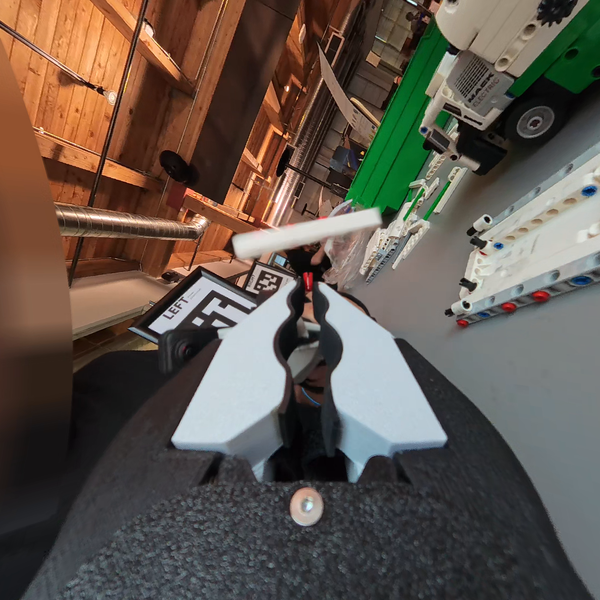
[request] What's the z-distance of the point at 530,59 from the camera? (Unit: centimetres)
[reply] 14.5
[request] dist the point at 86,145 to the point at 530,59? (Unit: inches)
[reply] 154.8
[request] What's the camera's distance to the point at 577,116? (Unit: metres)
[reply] 0.160
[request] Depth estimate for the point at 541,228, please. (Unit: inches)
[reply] 5.6
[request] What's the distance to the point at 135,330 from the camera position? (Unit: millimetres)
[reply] 595
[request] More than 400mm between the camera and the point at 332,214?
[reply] yes
